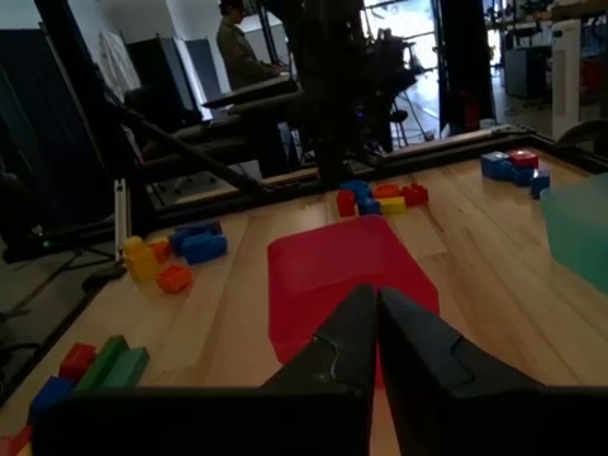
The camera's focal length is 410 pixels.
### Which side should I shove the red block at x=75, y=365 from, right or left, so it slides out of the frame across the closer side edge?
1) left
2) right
2

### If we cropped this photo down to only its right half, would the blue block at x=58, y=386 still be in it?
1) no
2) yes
1

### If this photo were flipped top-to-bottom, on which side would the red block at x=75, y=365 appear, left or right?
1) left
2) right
1

